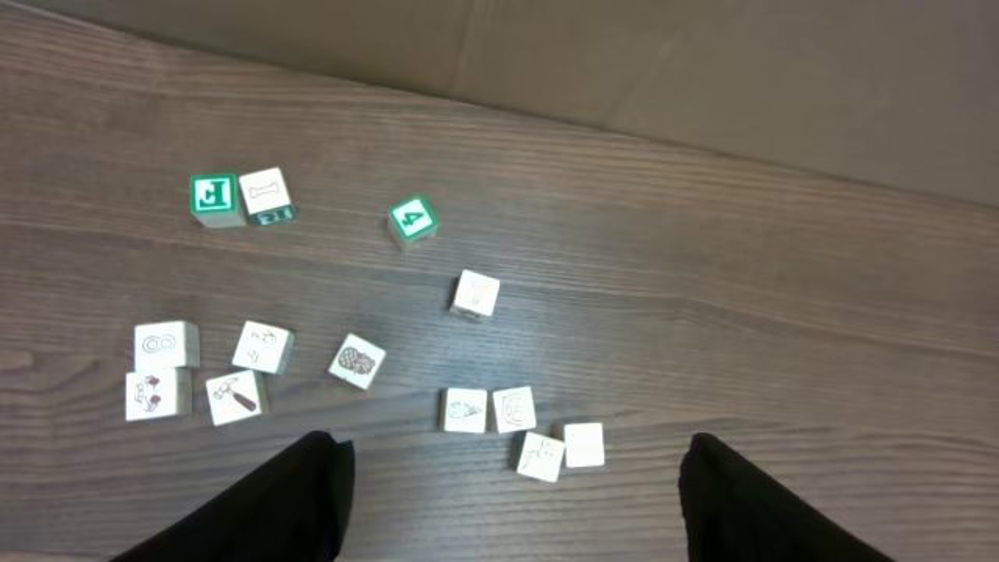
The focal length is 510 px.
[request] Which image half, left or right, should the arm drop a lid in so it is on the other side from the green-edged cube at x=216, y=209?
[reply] right
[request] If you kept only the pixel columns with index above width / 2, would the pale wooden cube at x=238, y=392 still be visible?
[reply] no
